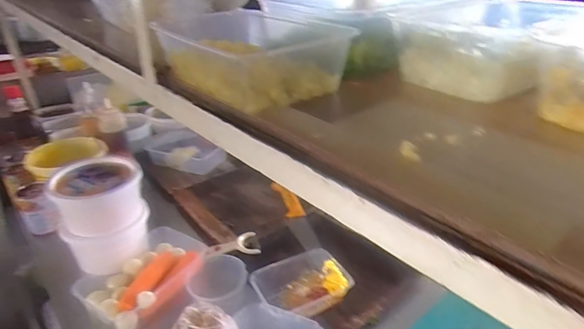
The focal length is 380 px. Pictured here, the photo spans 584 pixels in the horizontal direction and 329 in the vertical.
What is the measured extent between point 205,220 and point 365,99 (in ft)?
2.29

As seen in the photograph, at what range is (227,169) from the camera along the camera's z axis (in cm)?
116.5

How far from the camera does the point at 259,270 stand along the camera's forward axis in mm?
739

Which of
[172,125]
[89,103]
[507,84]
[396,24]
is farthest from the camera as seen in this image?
[172,125]

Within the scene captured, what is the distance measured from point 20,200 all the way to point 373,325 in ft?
2.68

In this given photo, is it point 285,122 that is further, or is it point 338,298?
point 338,298

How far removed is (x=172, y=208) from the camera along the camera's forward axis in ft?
3.28

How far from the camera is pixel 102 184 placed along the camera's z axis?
738mm

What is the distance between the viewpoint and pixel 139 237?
0.83 metres

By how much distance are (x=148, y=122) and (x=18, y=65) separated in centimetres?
45.7

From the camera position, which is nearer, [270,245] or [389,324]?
[389,324]

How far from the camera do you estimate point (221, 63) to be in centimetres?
29.9

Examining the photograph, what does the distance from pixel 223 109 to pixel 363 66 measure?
5.52 inches

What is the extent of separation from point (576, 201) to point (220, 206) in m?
0.89

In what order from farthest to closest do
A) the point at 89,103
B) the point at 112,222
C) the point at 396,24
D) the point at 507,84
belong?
the point at 89,103, the point at 112,222, the point at 396,24, the point at 507,84

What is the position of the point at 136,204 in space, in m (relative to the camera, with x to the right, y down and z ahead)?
(-0.320, 0.082, 0.783)

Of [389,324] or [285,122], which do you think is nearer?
[285,122]

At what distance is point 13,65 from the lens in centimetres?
125.6

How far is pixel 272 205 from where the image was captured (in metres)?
1.01

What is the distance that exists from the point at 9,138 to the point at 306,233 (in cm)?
97.0

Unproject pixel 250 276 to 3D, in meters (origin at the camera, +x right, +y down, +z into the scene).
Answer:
(-0.078, 0.209, 0.713)

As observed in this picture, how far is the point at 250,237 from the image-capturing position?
874 mm

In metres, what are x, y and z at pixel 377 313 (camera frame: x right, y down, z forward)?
(0.157, 0.273, 0.701)
